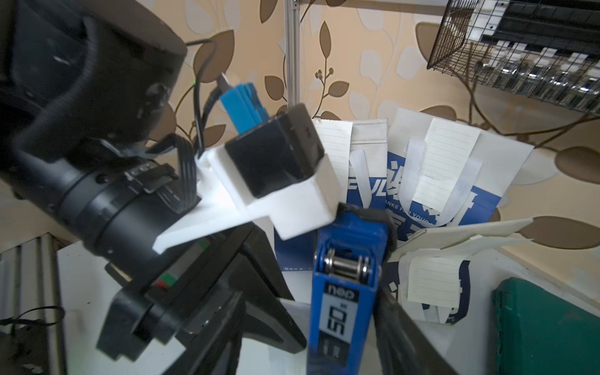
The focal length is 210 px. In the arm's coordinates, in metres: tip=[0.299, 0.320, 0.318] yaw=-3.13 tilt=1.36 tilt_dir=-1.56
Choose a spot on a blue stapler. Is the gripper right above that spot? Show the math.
Blue stapler: pixel (343, 302)
Going straight down, the gripper lands at: (306, 303)
Gap right in the picture: about 0.016 m
Gap up in the picture: about -0.003 m
Picture right, in the arm's axes = (cos(yaw), sin(yaw)) = (cos(-3.13), sin(-3.13)) = (-1.000, -0.012)
Picture up, in the arm's axes = (-sin(yaw), cos(yaw)) = (0.012, -1.000)
Move = gap right * picture right + gap up * picture up = 0.016 * (-1.000, -0.012) + (-0.003) * (0.012, -1.000) = (-0.016, 0.003) m
New position = tip + move = (0.299, 0.320) + (-0.016, 0.003) = (0.283, 0.323) m
Distance to move = sqrt((-0.016)^2 + 0.003^2) = 0.016 m
Lined up (within 0.02 m)? 0.016 < 0.02, so yes
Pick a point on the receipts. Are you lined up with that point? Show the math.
Receipts: pixel (445, 162)
Going straight down, the gripper lands at: (306, 303)
Gap right in the picture: about 0.238 m
Gap up in the picture: about 0.259 m
Picture right, in the arm's axes = (cos(yaw), sin(yaw)) = (cos(-3.13), sin(-3.13)) = (-1.000, -0.012)
Picture up, in the arm's axes = (-sin(yaw), cos(yaw)) = (0.012, -1.000)
Move = gap right * picture right + gap up * picture up = 0.238 * (-1.000, -0.012) + 0.259 * (0.012, -1.000) = (-0.235, -0.262) m
New position = tip + move = (0.299, 0.320) + (-0.235, -0.262) = (0.064, 0.058) m
Distance to move = sqrt((-0.235)^2 + (-0.262)^2) = 0.352 m
Lined up (within 0.02 m)? 0.352 >= 0.02, so no
